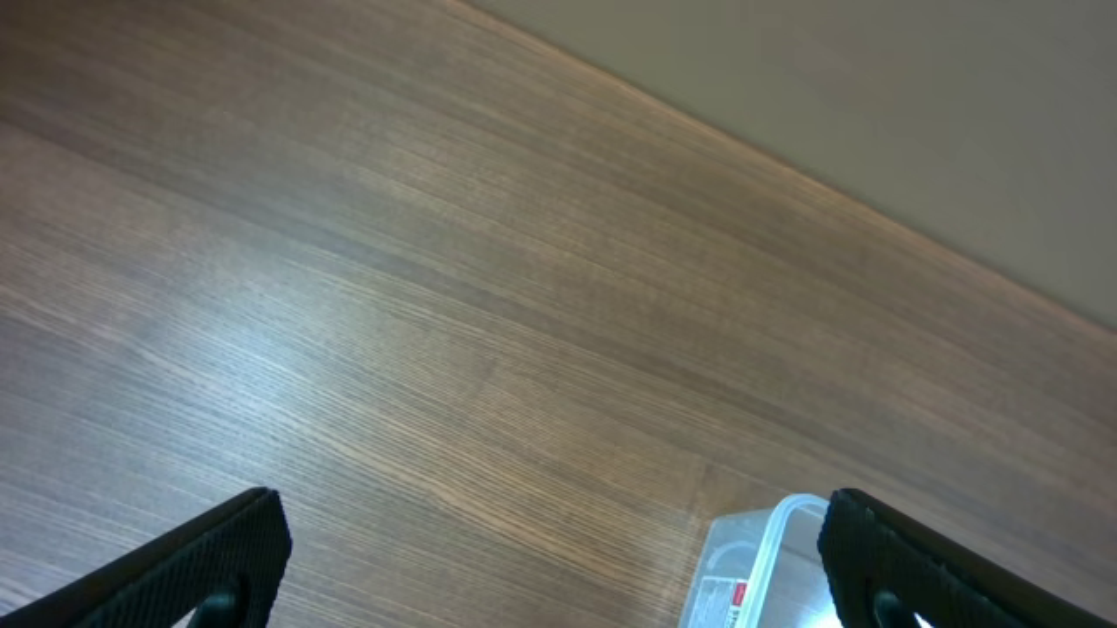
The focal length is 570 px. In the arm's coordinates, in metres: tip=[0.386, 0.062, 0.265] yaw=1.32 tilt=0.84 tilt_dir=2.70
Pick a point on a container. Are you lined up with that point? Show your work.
Container: pixel (758, 587)
Going straight down, the gripper lands at: (462, 527)
Offset right in the image ≈ 0.140 m
Offset up in the image ≈ -0.027 m
Image right, in the arm's axes = (cos(yaw), sin(yaw)) = (cos(1.32), sin(1.32)) = (0.248, 0.969)
Image up, in the arm's axes = (-sin(yaw), cos(yaw)) = (-0.969, 0.248)
Move = offset right × image right + offset up × image up = 0.140 × (0.248, 0.969) + (-0.027) × (-0.969, 0.248) = (0.061, 0.129) m
New position = tip + move = (0.386, 0.062) + (0.061, 0.129) = (0.447, 0.191) m
Distance to move = √(0.061² + 0.129²) = 0.143 m
Lined up (within 0.02 m)? 0.143 ≥ 0.02, so no
